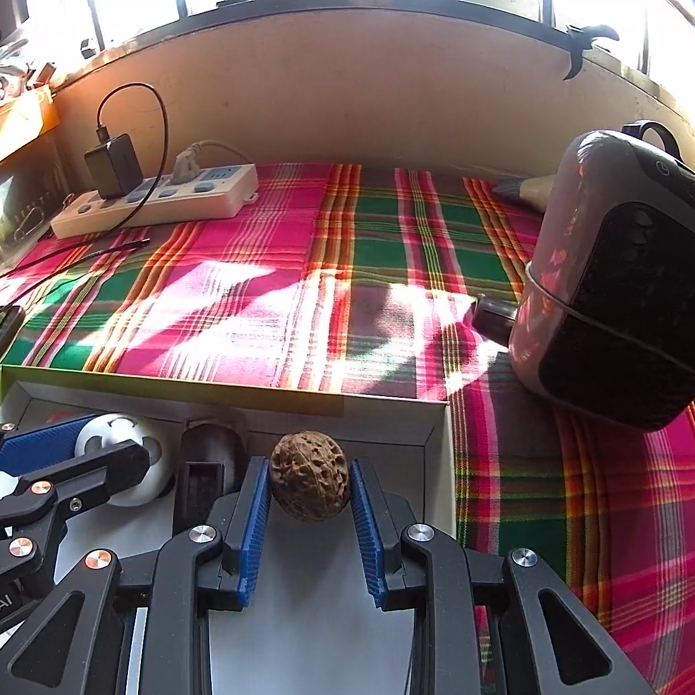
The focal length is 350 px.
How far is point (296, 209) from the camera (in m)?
0.276
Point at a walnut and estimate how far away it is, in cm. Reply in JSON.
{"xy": [310, 486], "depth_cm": 10.3}
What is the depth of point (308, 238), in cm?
24.5
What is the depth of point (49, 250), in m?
0.311
